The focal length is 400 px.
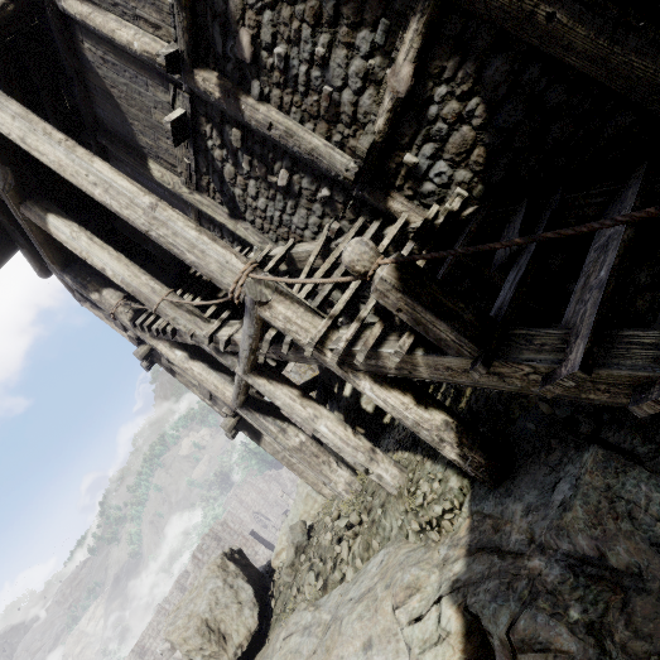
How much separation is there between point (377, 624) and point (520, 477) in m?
2.51

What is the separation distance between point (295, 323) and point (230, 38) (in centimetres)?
359

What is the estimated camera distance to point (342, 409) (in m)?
9.95

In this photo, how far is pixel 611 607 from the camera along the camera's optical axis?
7.95 ft

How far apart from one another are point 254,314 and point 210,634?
7.68 meters

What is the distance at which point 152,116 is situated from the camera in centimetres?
649

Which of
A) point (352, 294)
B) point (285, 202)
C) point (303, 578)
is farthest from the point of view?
point (303, 578)

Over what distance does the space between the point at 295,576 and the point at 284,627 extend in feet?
4.44

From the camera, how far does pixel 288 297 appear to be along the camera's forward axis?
4.22 metres

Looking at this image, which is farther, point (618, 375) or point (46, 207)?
point (46, 207)

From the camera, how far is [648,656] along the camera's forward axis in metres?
2.09

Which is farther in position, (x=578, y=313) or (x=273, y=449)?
(x=273, y=449)

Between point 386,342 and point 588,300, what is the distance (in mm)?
1559

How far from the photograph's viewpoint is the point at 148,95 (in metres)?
6.16

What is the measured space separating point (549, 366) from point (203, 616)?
9386 millimetres

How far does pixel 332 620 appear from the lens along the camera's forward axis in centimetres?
608

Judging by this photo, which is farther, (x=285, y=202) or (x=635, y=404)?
(x=285, y=202)

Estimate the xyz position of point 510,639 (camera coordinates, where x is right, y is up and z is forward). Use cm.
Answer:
(121, -207, 290)

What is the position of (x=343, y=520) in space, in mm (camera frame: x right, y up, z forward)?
(223, -3202, 7068)

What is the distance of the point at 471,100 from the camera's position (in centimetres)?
368

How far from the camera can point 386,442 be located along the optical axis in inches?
339

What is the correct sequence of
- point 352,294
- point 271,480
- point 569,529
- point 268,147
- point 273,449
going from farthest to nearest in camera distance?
point 271,480, point 273,449, point 268,147, point 352,294, point 569,529

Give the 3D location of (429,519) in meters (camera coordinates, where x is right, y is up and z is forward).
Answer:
(1.14, -2.17, 4.84)
